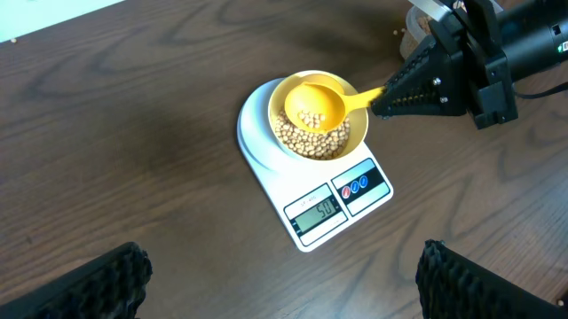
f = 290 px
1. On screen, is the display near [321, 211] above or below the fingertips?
above
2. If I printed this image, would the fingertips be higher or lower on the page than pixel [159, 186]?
lower
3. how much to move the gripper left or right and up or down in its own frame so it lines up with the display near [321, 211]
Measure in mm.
right: 45 mm and down: 148 mm
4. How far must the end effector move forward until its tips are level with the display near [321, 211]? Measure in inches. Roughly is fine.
approx. 9 in
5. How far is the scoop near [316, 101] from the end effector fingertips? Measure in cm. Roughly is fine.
approx. 24 cm
